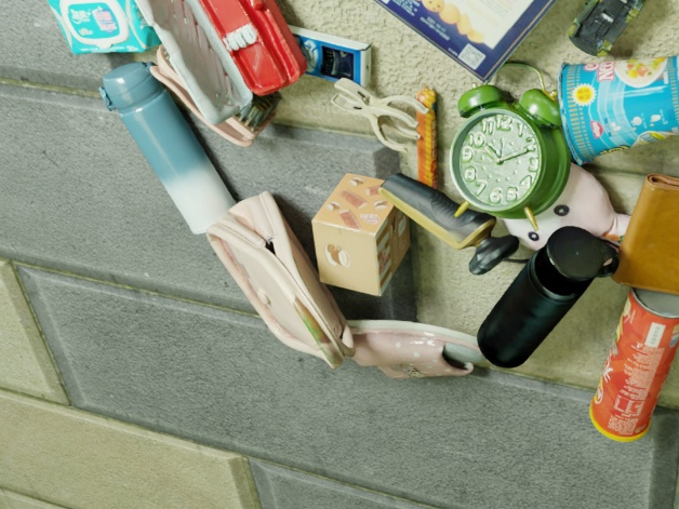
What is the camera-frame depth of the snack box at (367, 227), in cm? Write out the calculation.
Edge pixels: (360, 175), (360, 292)
Real span across the line of sight: about 13.3 cm
Span in pixels = 292 - 175 = 117 px
Focal length: about 990 px
Distance from the camera = focal length * real span / span in pixels = 990 * 13.3 / 117 = 112.5 cm
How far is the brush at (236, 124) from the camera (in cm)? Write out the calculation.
Edge pixels: (150, 68), (273, 118)
Real span across the line of sight: about 14.7 cm
Span in pixels = sqrt((273 - 150)^2 + (118 - 68)^2) = 133 px
Distance from the camera = focal length * real span / span in pixels = 990 * 14.7 / 133 = 109.4 cm
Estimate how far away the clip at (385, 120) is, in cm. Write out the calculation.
Edge pixels: (331, 101), (417, 127)
Real span across the line of sight: about 9.3 cm
Span in pixels = sqrt((417 - 331)^2 + (127 - 101)^2) = 90 px
Distance from the camera = focal length * real span / span in pixels = 990 * 9.3 / 90 = 102.3 cm
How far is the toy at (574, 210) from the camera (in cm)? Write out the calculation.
Edge pixels: (523, 245), (601, 184)
Real span across the line of sight: about 10.4 cm
Span in pixels = sqrt((601 - 523)^2 + (245 - 184)^2) = 99 px
Distance from the camera = focal length * real span / span in pixels = 990 * 10.4 / 99 = 104.0 cm
